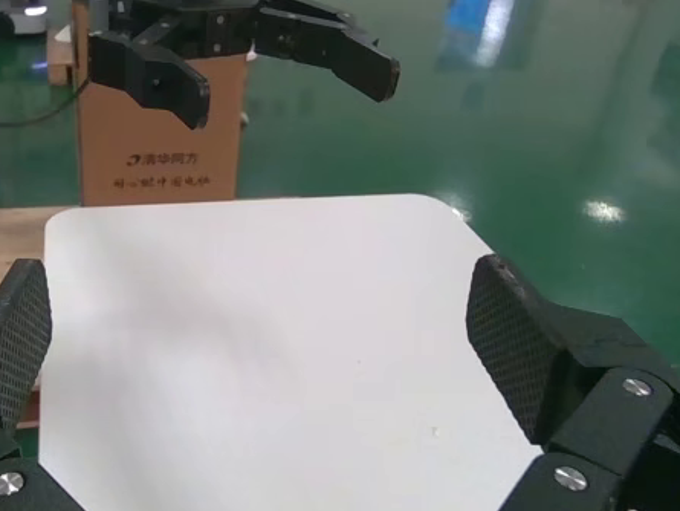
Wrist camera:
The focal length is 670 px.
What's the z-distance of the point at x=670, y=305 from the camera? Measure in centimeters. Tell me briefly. Roughly 229 centimeters from the viewpoint.
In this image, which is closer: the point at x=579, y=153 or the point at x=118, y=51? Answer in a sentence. The point at x=118, y=51 is nearer.
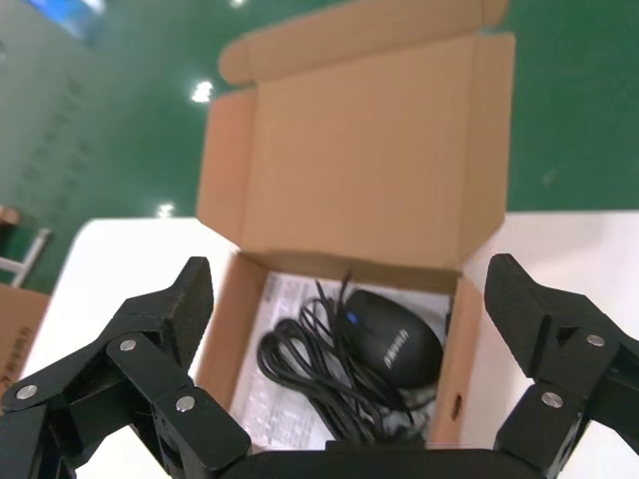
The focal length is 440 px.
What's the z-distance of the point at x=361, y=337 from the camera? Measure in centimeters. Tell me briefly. Roughly 35 centimeters from the viewpoint.
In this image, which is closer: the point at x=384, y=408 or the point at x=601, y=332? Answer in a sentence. The point at x=601, y=332 is nearer.
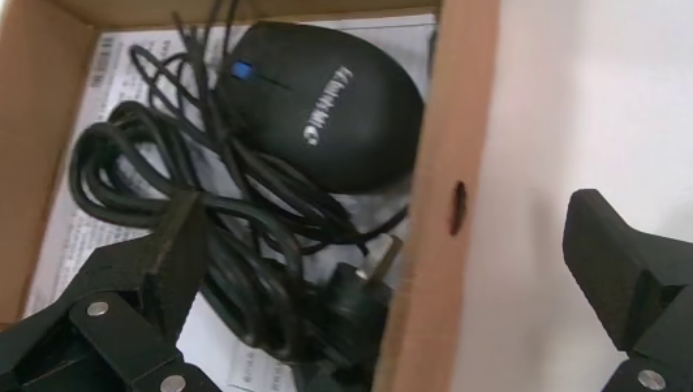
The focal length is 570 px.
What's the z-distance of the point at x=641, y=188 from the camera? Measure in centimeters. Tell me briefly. Roughly 19 centimeters from the viewpoint.
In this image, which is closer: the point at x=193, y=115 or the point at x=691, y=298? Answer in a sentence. The point at x=691, y=298 is nearer.
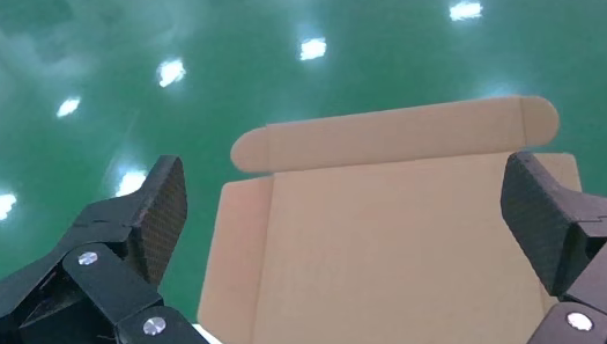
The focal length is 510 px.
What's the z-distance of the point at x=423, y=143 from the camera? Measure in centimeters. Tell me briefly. Roughly 52 centimeters from the viewpoint.
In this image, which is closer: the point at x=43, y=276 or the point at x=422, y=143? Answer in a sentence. The point at x=43, y=276 is nearer.
